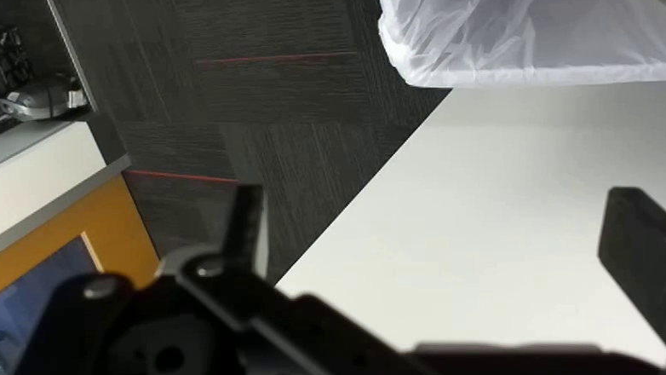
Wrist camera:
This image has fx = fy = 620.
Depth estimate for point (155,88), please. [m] 2.34
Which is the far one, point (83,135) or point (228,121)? point (83,135)
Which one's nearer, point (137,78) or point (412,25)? point (412,25)
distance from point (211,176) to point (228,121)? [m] 0.33
